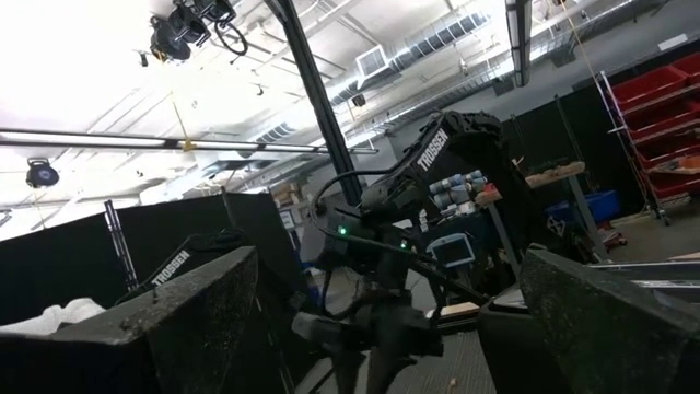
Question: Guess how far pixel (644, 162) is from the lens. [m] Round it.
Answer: About 2.99 m.

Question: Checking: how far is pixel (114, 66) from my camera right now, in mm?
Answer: 2591 mm, roughly.

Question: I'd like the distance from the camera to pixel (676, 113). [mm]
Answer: Depth: 2916 mm.

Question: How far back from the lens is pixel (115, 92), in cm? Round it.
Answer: About 283 cm.

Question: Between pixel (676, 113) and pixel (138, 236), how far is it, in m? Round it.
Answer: 4.21 m

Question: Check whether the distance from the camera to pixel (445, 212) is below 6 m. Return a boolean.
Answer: True

